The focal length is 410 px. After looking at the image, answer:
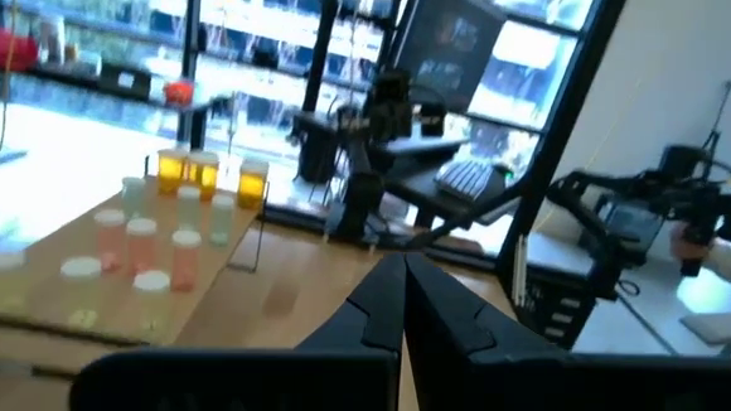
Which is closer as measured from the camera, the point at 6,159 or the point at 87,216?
the point at 87,216

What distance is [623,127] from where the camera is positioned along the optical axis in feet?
8.000

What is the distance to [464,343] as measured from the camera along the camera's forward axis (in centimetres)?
6.1

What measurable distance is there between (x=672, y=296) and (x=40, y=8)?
4.477m

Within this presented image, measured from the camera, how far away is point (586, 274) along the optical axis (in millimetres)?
985

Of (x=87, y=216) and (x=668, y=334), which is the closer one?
(x=87, y=216)

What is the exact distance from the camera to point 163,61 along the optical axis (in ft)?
8.669

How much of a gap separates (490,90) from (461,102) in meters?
1.503

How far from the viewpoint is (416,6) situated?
919 millimetres

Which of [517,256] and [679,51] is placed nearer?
[517,256]

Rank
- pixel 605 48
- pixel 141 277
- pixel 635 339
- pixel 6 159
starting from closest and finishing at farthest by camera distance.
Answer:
pixel 141 277 < pixel 605 48 < pixel 635 339 < pixel 6 159

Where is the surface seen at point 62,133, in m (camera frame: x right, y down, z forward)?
(-2.159, -0.516, 2.873)

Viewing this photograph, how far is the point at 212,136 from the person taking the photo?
9.212 feet

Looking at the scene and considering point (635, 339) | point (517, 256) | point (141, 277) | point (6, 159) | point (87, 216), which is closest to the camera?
point (141, 277)

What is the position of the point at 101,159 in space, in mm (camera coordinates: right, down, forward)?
(-1732, -302, 2653)

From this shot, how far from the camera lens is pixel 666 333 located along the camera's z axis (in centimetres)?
224.9

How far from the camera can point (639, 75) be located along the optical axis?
2.328 metres

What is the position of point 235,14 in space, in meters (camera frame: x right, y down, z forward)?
(-0.819, -1.197, 2.530)

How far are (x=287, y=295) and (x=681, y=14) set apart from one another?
105.92 inches

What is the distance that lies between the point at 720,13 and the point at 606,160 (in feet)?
3.094

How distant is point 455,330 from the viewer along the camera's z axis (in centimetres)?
6.5

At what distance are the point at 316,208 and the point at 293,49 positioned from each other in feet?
6.334

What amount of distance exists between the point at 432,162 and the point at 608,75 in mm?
1720
